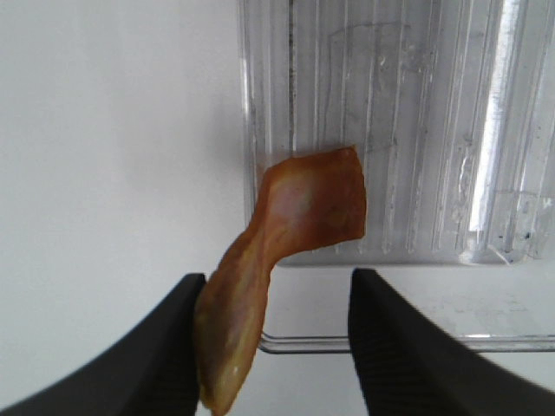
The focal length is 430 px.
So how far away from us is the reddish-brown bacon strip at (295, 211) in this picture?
7.3 inches.

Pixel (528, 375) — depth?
8.9 inches.

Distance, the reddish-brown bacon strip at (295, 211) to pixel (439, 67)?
3.3 inches.

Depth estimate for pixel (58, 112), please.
7.0 inches.

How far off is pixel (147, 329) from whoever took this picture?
3.4 inches.

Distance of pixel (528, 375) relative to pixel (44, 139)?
10.3 inches.

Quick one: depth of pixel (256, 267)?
4.8 inches.

